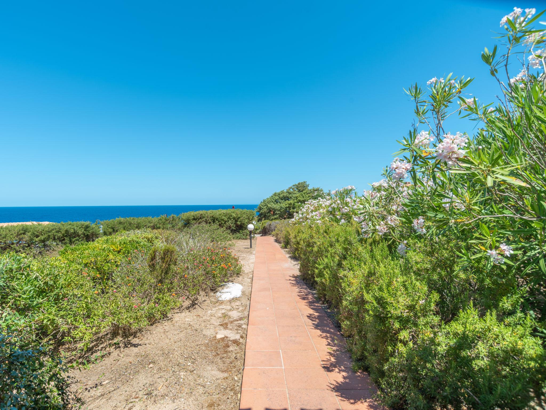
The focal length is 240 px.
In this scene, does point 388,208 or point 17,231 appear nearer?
point 388,208

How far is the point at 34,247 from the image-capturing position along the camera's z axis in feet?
29.7

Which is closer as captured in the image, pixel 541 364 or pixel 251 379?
pixel 541 364

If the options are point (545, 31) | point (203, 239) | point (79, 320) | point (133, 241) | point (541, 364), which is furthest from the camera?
point (203, 239)

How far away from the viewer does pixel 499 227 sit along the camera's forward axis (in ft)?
6.10

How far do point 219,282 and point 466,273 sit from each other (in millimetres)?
4743

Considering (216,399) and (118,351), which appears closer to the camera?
(216,399)

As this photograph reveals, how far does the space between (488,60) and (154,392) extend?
4.62m

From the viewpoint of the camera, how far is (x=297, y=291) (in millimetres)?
5398

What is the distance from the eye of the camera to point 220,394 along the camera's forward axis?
95.9 inches

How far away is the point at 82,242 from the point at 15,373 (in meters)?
9.91

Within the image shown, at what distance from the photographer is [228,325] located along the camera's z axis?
12.8 feet

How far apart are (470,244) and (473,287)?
0.39 m

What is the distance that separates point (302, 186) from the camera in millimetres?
20047

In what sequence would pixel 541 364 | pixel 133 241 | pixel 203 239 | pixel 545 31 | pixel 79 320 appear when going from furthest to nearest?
pixel 203 239, pixel 133 241, pixel 79 320, pixel 545 31, pixel 541 364

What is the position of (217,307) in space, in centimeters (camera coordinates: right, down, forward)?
(-109, 200, 465)

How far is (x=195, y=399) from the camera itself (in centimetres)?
236

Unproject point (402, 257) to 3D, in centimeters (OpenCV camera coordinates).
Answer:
(166, 68, 304)

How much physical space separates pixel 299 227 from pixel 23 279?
24.2 ft

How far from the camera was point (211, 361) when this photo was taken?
2.99 meters

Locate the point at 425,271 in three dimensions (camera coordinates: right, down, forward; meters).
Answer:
(1.57, 0.68, 2.43)

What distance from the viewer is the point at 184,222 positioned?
14047 millimetres

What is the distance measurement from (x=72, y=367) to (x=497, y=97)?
4.64 meters
